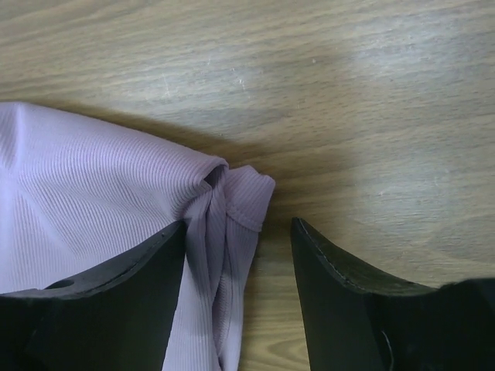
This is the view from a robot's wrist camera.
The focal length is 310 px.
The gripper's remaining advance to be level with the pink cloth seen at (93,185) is 1.1 centimetres.
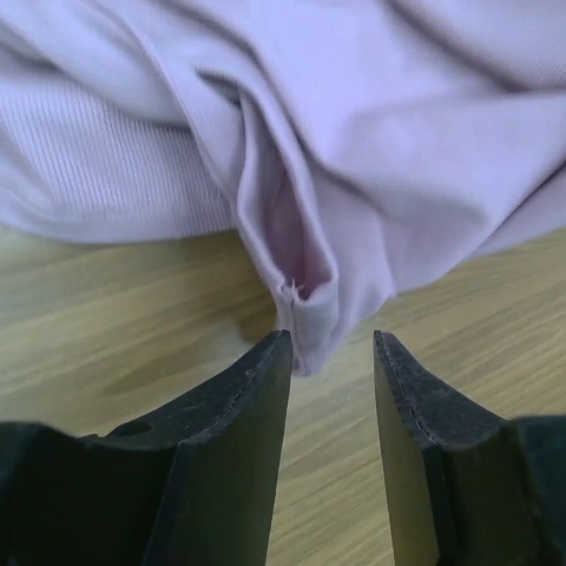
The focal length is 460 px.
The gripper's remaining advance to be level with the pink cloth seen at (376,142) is 6.2 centimetres.
